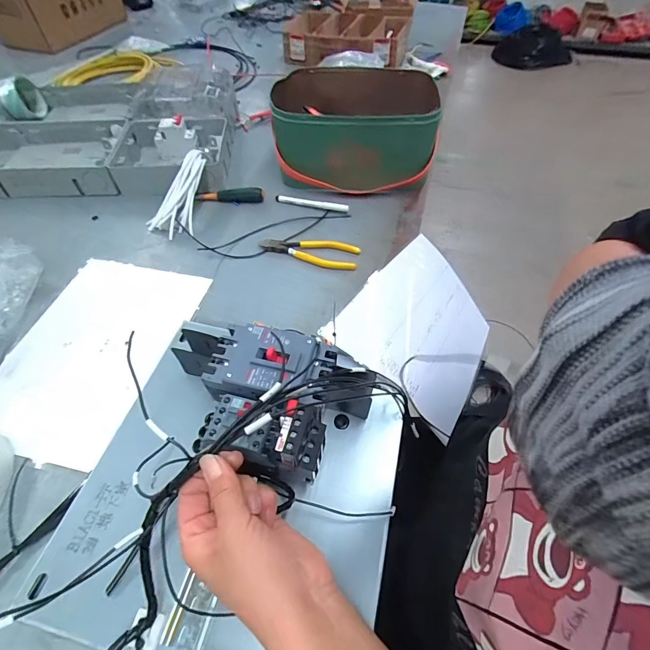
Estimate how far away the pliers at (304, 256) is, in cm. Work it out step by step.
Opposite edges: (261, 242), (359, 254)
True span parallel to the image plane: about 16.1 cm
Span in the image = sqrt((359 - 261)^2 + (254 - 242)^2) = 99 px
Focal length: about 360 px
Distance = focal length * true span / span in the image = 360 * 16.1 / 99 = 58.5 cm
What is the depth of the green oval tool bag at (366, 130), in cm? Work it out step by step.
Opposite edges: (272, 130), (438, 130)
True span parallel to the image plane: about 32.9 cm
Span in the image = 438 - 272 = 166 px
Distance = focal length * true span / span in the image = 360 * 32.9 / 166 = 71.3 cm
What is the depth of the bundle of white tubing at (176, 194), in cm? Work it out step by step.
Opposite edges: (199, 149), (151, 232)
True span parallel to the image plane: about 16.7 cm
Span in the image = sqrt((199 - 151)^2 + (232 - 149)^2) = 96 px
Distance = focal length * true span / span in the image = 360 * 16.7 / 96 = 62.6 cm
